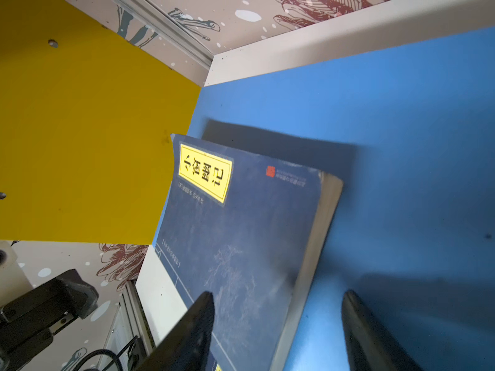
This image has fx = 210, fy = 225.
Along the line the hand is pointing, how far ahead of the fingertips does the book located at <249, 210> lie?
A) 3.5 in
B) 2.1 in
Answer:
B
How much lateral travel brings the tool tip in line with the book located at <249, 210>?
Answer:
left: 0.7 in
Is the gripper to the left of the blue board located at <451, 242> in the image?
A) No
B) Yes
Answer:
B
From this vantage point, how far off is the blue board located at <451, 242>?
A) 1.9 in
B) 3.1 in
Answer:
B
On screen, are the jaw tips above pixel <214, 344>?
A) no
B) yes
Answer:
B
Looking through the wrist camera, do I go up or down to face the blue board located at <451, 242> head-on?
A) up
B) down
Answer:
A
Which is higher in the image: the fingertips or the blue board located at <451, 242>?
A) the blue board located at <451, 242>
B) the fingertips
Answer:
A
